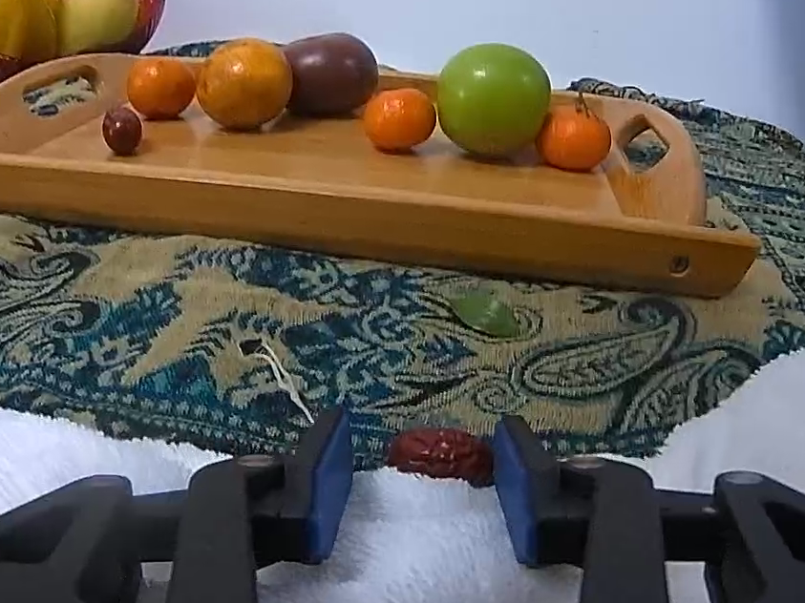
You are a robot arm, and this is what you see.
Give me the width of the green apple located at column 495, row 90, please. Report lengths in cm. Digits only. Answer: 5.5
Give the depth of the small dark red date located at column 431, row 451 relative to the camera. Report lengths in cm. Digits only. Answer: 16.7
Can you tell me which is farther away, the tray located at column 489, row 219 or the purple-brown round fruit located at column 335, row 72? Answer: purple-brown round fruit
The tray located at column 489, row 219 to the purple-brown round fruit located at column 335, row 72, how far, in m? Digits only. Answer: 0.193
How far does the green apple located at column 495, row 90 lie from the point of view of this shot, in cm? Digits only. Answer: 34.0
